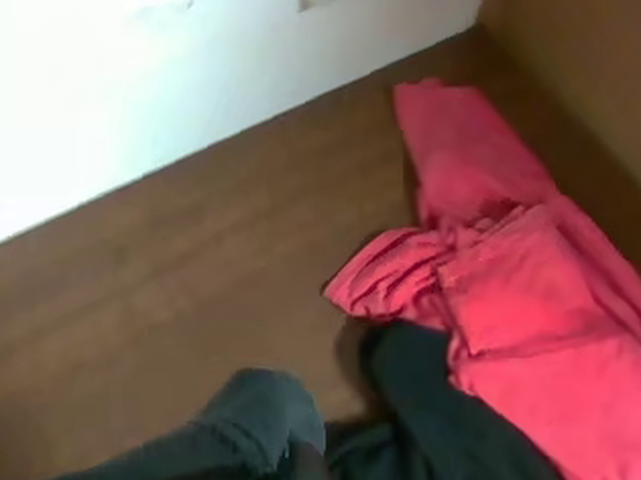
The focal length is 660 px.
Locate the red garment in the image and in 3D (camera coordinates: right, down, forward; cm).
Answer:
[576, 379], at (20.1, 11.0, 53.9)

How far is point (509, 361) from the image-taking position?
541mm

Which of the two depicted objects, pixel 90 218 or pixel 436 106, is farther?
pixel 436 106

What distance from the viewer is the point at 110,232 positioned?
626 millimetres

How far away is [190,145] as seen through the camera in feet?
2.17

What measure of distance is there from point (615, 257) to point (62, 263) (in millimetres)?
499

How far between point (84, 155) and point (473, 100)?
0.39 m

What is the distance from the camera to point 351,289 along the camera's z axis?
596mm

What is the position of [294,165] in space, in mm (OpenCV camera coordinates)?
(-28, -75, 666)

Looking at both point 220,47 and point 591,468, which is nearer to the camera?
point 591,468

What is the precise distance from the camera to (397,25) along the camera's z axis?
2.247 feet

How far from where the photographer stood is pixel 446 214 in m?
0.62

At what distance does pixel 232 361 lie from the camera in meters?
0.57

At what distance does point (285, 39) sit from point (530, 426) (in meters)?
0.39

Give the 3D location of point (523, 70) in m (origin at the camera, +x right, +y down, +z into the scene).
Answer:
(0.217, -0.183, 0.728)

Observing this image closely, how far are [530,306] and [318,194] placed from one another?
220mm

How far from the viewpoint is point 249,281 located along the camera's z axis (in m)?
0.61

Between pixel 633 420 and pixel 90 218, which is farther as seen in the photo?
pixel 90 218
